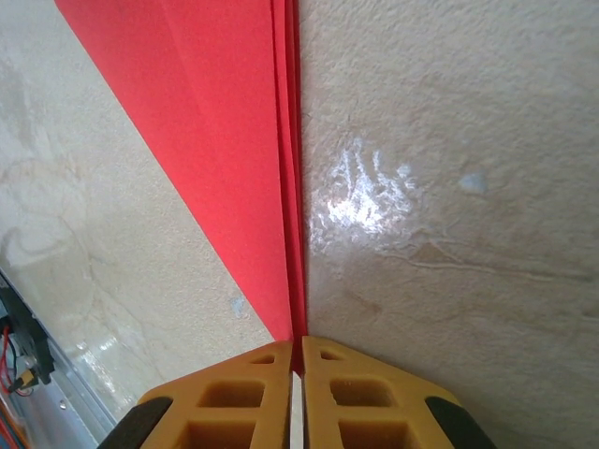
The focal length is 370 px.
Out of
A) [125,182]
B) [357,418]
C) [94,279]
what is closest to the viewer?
[357,418]

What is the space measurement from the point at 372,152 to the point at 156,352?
14.0 cm

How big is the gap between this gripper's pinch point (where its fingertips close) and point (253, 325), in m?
0.018

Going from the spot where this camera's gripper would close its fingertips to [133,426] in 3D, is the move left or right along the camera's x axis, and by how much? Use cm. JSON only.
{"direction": "left", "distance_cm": 2.6}

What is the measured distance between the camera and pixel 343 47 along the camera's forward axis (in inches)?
2.44

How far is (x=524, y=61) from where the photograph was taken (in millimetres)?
47

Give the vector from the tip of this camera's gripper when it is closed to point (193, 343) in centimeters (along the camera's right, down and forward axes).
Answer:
(-3.9, 1.1, 4.1)

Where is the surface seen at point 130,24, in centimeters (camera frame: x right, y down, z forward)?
(-4.4, -5.2, 9.6)

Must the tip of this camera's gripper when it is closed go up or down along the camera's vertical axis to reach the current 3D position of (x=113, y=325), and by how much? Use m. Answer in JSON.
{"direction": "down", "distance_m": 0.020}

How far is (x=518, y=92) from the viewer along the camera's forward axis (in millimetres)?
49

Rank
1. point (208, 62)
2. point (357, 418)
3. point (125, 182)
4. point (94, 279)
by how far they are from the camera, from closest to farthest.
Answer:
point (357, 418), point (208, 62), point (125, 182), point (94, 279)

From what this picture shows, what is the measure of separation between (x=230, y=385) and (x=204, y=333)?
57 mm

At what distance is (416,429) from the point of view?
0.055 meters

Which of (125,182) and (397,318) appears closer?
(397,318)

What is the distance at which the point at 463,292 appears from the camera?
62mm

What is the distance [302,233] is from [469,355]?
0.131ft

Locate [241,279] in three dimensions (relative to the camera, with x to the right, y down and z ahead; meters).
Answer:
(-0.015, 0.015, 0.100)

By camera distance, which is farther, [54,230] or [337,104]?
[54,230]

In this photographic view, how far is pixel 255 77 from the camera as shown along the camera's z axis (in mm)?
73

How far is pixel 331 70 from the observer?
0.213ft

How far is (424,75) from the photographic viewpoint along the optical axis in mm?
55

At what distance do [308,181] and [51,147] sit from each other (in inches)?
5.80

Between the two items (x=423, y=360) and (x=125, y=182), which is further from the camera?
(x=125, y=182)

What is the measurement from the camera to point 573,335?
2.09 inches

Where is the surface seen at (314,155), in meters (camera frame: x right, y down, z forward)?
(0.004, -0.013, 0.073)

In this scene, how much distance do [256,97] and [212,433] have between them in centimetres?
6.2

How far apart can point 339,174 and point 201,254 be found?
2.30 inches
